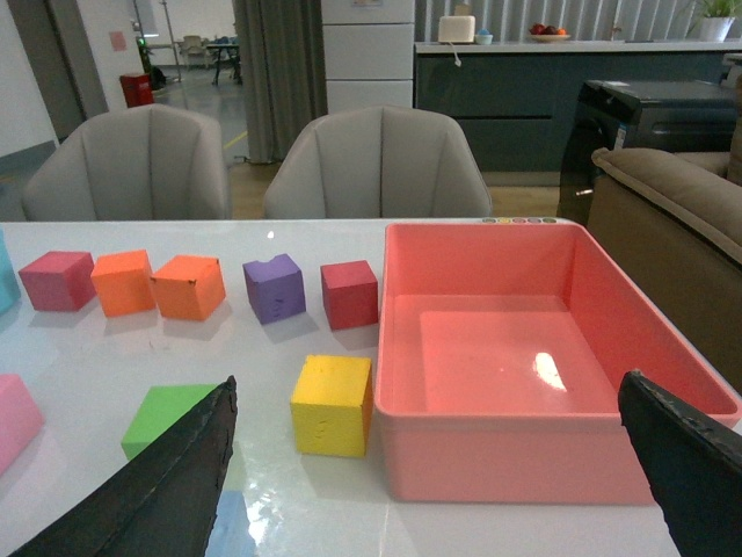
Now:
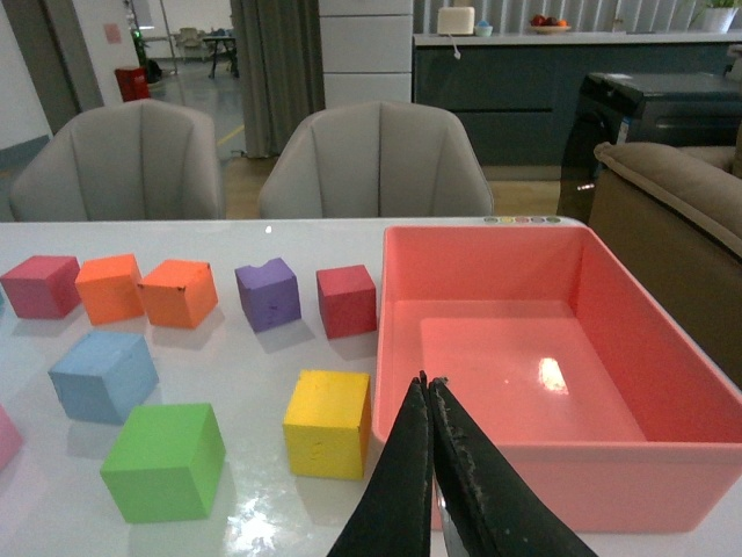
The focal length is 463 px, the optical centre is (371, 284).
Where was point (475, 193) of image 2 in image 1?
[474, 195]
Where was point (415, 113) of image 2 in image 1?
[416, 118]
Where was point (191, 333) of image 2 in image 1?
[201, 325]
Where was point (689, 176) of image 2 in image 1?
[683, 181]
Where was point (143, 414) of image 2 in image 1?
[159, 393]
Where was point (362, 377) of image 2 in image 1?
[364, 362]
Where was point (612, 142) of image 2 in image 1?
[610, 147]
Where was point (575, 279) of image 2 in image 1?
[568, 274]
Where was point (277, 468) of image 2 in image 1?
[284, 447]
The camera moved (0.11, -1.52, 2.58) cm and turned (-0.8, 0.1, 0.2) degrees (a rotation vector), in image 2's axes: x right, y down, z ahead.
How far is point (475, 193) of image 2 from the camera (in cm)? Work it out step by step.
Same point in image 1: (474, 195)
Lens distortion: small
Corrected for the turn = (474, 195) rotated by (0.8, -0.1, -0.2) degrees = (473, 188)
Parallax in y = 188 - 193 = -5 px, too small to triangulate
Depth by eye ≈ 95.3 cm
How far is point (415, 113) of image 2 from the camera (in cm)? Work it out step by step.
Same point in image 1: (416, 118)
Lens distortion: small
Corrected for the turn = (416, 118) rotated by (0.8, -0.1, -0.2) degrees = (415, 111)
Parallax in y = 111 - 113 = -2 px, too small to triangulate
Depth by eye ≈ 100.1 cm
